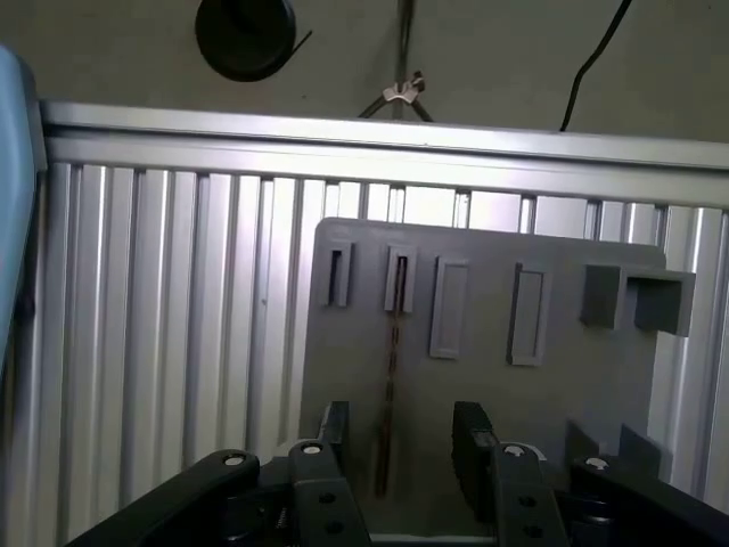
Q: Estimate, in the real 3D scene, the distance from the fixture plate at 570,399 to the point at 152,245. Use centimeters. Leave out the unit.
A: 27
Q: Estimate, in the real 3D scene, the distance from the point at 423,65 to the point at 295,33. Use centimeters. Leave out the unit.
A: 31
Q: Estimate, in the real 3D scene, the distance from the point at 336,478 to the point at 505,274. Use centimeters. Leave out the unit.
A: 19
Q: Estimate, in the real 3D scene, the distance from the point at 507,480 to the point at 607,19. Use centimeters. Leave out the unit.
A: 123
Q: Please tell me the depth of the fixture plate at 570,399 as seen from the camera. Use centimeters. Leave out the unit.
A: 26
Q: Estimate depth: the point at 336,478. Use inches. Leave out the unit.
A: 4
